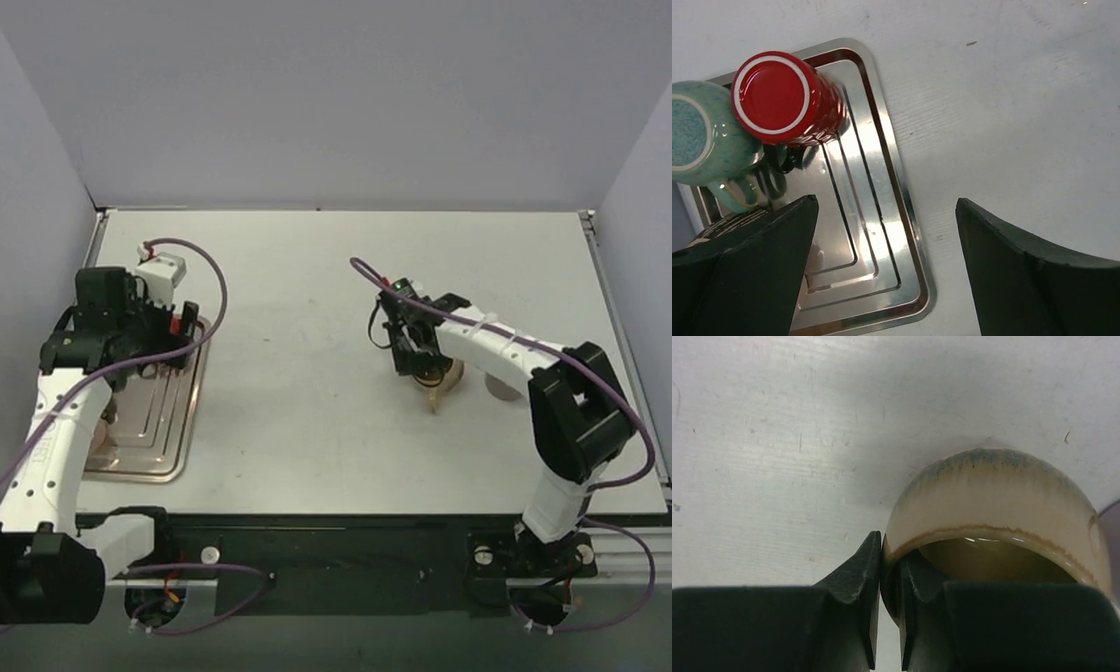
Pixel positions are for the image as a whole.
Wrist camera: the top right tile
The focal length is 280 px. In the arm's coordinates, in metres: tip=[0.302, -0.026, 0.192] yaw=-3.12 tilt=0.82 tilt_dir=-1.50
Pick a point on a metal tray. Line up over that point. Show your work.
Metal tray: pixel (896, 210)
Spot straight below the gripper: (901, 176)
Gap right in the image: about -0.005 m
Gap up in the image: about -0.042 m
Image right, in the arm's axes = (cos(yaw), sin(yaw)) = (cos(-3.12), sin(-3.12)) = (-1.000, -0.022)
Image up, in the arm's axes = (-sin(yaw), cos(yaw)) = (0.022, -1.000)
Move = gap right * image right + gap up * image up = -0.005 * (-1.000, -0.022) + (-0.042) * (0.022, -1.000) = (0.004, 0.042) m
Target = tip + move = (0.302, -0.026) + (0.004, 0.042) = (0.306, 0.016) m
Distance to move = sqrt(0.004^2 + 0.042^2) = 0.042 m
Lined up before the move (within 0.02 m)? 0.042 >= 0.02, so no
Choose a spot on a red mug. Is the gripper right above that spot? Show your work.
Red mug: pixel (783, 94)
Spot straight below the gripper: (901, 176)
Gap right in the image: about -0.101 m
Gap up in the image: about 0.077 m
Image right, in the arm's axes = (cos(yaw), sin(yaw)) = (cos(-3.12), sin(-3.12)) = (-1.000, -0.022)
Image up, in the arm's axes = (-sin(yaw), cos(yaw)) = (0.022, -1.000)
Move = gap right * image right + gap up * image up = -0.101 * (-1.000, -0.022) + 0.077 * (0.022, -1.000) = (0.103, -0.075) m
Target = tip + move = (0.302, -0.026) + (0.103, -0.075) = (0.405, -0.101) m
Distance to move = sqrt(0.103^2 + (-0.075)^2) = 0.127 m
Lined up (within 0.02 m)? 0.127 >= 0.02, so no
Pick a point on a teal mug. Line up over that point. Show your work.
Teal mug: pixel (704, 136)
Spot straight below the gripper: (901, 176)
Gap right in the image: about -0.177 m
Gap up in the image: about 0.040 m
Image right, in the arm's axes = (cos(yaw), sin(yaw)) = (cos(-3.12), sin(-3.12)) = (-1.000, -0.022)
Image up, in the arm's axes = (-sin(yaw), cos(yaw)) = (0.022, -1.000)
Move = gap right * image right + gap up * image up = -0.177 * (-1.000, -0.022) + 0.040 * (0.022, -1.000) = (0.178, -0.036) m
Target = tip + move = (0.302, -0.026) + (0.178, -0.036) = (0.480, -0.062) m
Distance to move = sqrt(0.178^2 + (-0.036)^2) = 0.182 m
Lined up before the move (within 0.02 m)? 0.182 >= 0.02, so no
